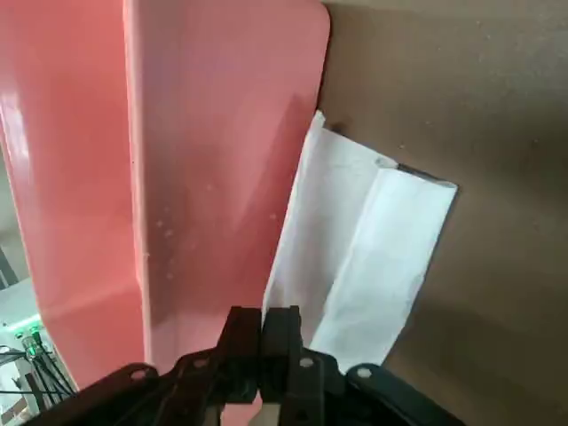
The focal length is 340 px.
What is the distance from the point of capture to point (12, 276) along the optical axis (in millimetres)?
1235

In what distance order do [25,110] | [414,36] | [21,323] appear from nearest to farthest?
[414,36], [25,110], [21,323]

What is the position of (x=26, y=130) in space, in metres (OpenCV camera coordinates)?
(-0.204, -0.068, 0.266)

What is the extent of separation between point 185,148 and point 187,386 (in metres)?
0.077

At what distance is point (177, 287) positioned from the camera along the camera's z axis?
0.144 meters

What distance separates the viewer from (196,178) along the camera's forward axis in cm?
13.1

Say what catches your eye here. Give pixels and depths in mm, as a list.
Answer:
- tissue (364, 258): 173 mm
- waste liquid container (79, 177): 310 mm

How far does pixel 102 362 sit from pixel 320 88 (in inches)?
12.07

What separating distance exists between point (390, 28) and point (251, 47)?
0.206ft

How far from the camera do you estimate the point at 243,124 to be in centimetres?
13.9

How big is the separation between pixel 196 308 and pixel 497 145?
0.469 ft

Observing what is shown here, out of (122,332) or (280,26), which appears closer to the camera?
(280,26)

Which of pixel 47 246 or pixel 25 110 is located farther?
pixel 47 246

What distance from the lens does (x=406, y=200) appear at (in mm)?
155

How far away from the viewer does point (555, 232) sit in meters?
0.122

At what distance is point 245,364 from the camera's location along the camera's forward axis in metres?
0.111

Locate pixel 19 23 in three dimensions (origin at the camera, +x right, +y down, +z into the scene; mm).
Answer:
(-186, -135, 238)

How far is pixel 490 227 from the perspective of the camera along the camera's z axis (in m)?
0.137
